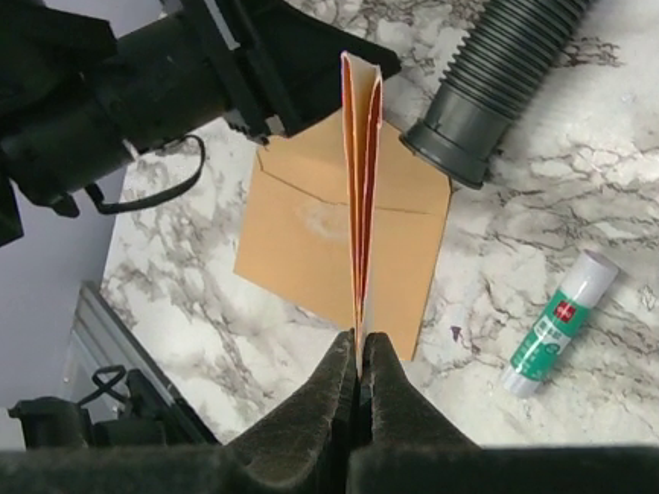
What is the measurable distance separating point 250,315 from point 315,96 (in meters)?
0.238

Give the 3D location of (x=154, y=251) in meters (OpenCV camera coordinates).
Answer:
(-0.187, 0.005, 0.667)

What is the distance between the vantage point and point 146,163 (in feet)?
2.278

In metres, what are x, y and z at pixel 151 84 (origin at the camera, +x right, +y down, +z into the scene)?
(-0.086, -0.079, 0.303)

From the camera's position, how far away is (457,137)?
306mm

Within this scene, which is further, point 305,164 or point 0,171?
point 305,164

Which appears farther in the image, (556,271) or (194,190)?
(194,190)

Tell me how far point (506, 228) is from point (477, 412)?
4.22 inches

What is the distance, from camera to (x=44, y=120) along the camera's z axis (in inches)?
11.52

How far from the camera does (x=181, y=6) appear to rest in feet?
0.976

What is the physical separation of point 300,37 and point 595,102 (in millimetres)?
158

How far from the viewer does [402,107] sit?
39.8 centimetres

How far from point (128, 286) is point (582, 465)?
0.726 metres

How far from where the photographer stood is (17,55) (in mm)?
259

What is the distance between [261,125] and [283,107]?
0.054 feet

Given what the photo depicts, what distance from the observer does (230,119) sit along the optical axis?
348 mm

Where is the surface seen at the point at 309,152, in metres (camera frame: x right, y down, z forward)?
(-0.014, -0.073, 0.468)

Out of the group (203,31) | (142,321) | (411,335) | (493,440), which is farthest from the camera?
(142,321)

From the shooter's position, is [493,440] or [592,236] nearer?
[592,236]

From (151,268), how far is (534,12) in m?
0.504

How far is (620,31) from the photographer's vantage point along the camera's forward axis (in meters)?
0.287

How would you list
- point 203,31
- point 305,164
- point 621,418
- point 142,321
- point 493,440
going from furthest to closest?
point 142,321
point 305,164
point 493,440
point 203,31
point 621,418

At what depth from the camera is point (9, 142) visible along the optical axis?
0.951ft
